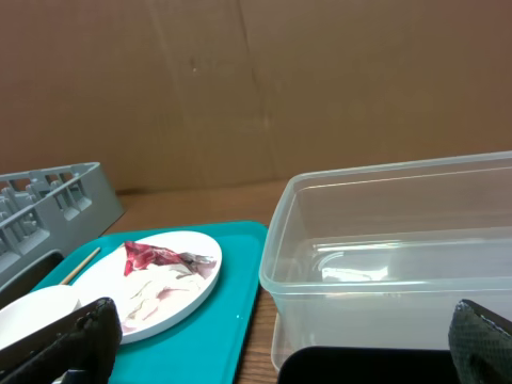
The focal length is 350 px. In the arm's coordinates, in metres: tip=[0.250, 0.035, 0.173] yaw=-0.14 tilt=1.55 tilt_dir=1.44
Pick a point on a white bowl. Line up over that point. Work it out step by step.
White bowl: at (52, 302)
Going straight down, the gripper lands: below the picture
Error right in the picture: about -0.226 m
Error up in the picture: about 0.155 m
Picture right, in the arm's axes = (cos(yaw), sin(yaw)) = (cos(-0.14), sin(-0.14)) = (0.990, -0.140)
Picture up, in the arm's axes = (-sin(yaw), cos(yaw)) = (0.140, 0.990)
Move = error right * picture right + error up * picture up = -0.226 * (0.990, -0.140) + 0.155 * (0.140, 0.990) = (-0.202, 0.185) m
Target = tip + move = (0.250, 0.035) + (-0.202, 0.185) = (0.048, 0.220) m
Distance to move = sqrt((-0.202)^2 + 0.185^2) = 0.274 m
Lined up to begin with (within 0.02 m)? 0.274 >= 0.02, so no
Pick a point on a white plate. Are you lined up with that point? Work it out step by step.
White plate: at (99, 283)
Going straight down, the gripper lands: below the picture
Error right in the picture: about -0.269 m
Error up in the picture: about 0.266 m
Picture right, in the arm's axes = (cos(yaw), sin(yaw)) = (cos(-0.14), sin(-0.14)) = (0.990, -0.140)
Picture up, in the arm's axes = (-sin(yaw), cos(yaw)) = (0.140, 0.990)
Move = error right * picture right + error up * picture up = -0.269 * (0.990, -0.140) + 0.266 * (0.140, 0.990) = (-0.229, 0.301) m
Target = tip + move = (0.250, 0.035) + (-0.229, 0.301) = (0.021, 0.336) m
Distance to move = sqrt((-0.229)^2 + 0.301^2) = 0.378 m
Lined up (within 0.02 m)? 0.378 >= 0.02, so no
